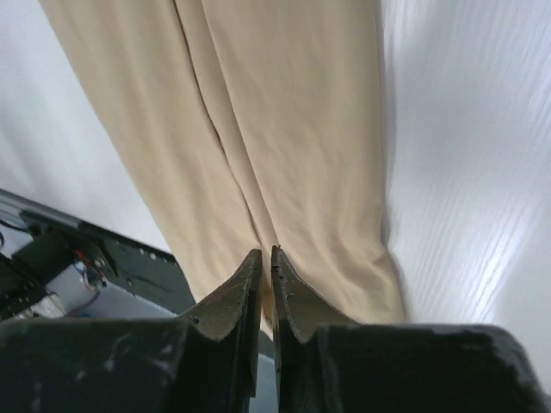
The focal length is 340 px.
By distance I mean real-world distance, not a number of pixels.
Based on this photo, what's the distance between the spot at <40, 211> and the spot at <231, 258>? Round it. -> Around 34 centimeters.
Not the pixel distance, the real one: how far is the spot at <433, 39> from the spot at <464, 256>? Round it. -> The distance is about 12 centimeters.
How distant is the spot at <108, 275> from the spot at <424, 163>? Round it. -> It comes to 49 centimeters.
